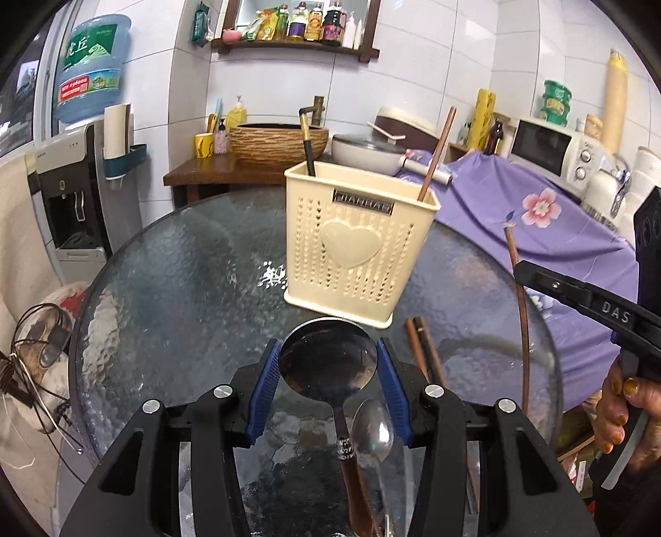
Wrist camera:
[INFO] depth reading for the spot at x=538, y=223 (cm): 62.0
[INFO] the spot at x=116, y=255 distance to camera (cm): 32.4
[INFO] the spot at x=338, y=114–the spot at x=386, y=327 distance (cm): 113.4
[INFO] the spot at x=123, y=211 camera range (cm): 67.3
[INFO] deeper object, the spot at x=338, y=114 vs the spot at x=280, y=252: spot at x=338, y=114
[INFO] range to the spot at x=386, y=327 (cm): 29.5
